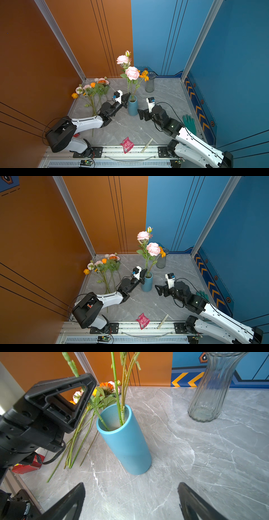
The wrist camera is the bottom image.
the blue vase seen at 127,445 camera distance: 0.18m
